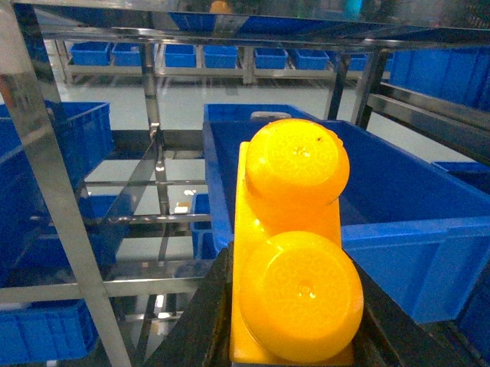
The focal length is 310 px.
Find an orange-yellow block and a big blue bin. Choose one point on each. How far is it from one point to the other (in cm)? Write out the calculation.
Orange-yellow block: pixel (295, 252), depth ≈ 6.5 cm
Big blue bin: pixel (429, 229), depth ≈ 30.8 cm
Difference across the image ≈ 17.2 cm
Depth difference = 30.8 − 6.5 = 24.3 cm
Total distance = √(difference across the image² + depth difference²) = √(17.2² + 24.3²) = 29.8 cm
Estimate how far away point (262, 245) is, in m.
0.068
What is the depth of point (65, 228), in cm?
38.7
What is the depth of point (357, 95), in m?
1.105
